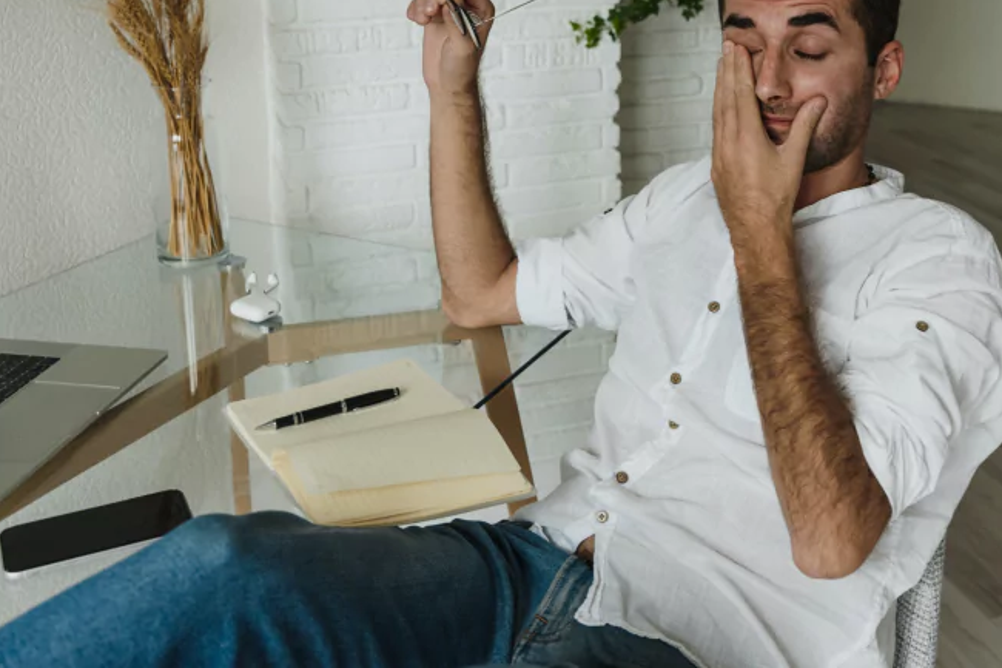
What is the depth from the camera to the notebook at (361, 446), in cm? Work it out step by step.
Edge pixels: (227, 406), (531, 494)
Real size across the line of sight ≈ 32.8 cm
Size in pixels = sqrt((531 - 227)^2 + (494 - 406)^2) = 316 px
Focal length ≈ 1300 px
Depth = focal length * real size / size in pixels = 1300 * 32.8 / 316 = 134.9 cm
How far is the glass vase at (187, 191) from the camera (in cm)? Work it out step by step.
Edge pixels: (177, 132), (182, 266)
Real size across the line of sight ≈ 20.0 cm
Size in pixels = sqrt((182 - 177)^2 + (266 - 132)^2) = 134 px
Depth = focal length * real size / size in pixels = 1300 * 20.0 / 134 = 194.0 cm
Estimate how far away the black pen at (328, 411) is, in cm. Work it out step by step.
Edge pixels: (257, 429), (400, 389)
Real size across the line of sight ≈ 16.6 cm
Size in pixels = sqrt((400 - 257)^2 + (429 - 389)^2) = 148 px
Depth = focal length * real size / size in pixels = 1300 * 16.6 / 148 = 145.8 cm
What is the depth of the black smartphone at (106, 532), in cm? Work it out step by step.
Edge pixels: (0, 554), (188, 504)
Real size across the line of sight ≈ 18.7 cm
Size in pixels = sqrt((188 - 0)^2 + (554 - 504)^2) = 195 px
Depth = focal length * real size / size in pixels = 1300 * 18.7 / 195 = 124.7 cm
